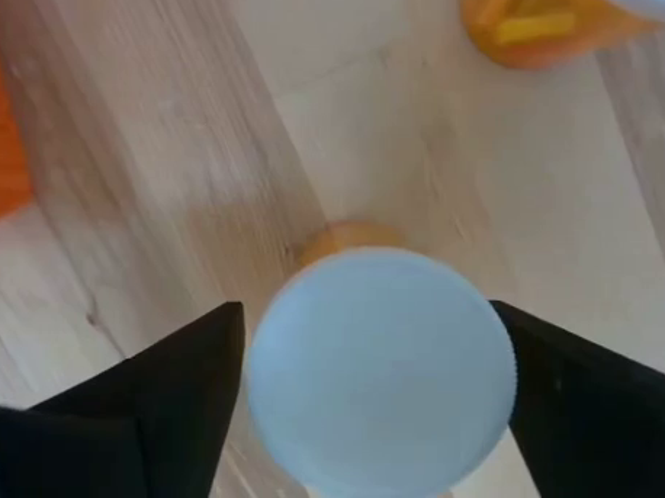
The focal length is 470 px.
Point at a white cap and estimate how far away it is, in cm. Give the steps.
Pixel: (381, 370)
Edges: (269, 308), (493, 448)
Span in the image = √((493 − 269)² + (448 − 308)²) = 264 px
Physical span ≈ 4.4 cm
Depth = focal length × physical span / span in the image = 470 × 4.4 / 264 = 7.8 cm
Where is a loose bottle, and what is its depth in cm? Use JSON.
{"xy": [569, 10], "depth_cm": 11.3}
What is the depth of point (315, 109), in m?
0.13
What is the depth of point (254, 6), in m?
0.13
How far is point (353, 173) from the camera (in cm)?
13.6
